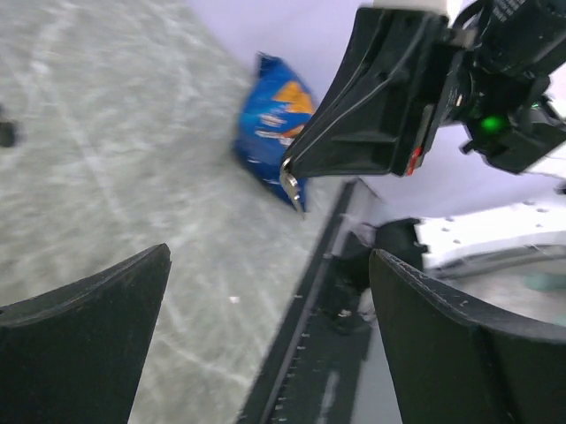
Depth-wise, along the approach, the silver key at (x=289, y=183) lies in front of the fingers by 2.6 in.
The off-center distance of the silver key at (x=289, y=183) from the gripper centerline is 0.4 in to the right.
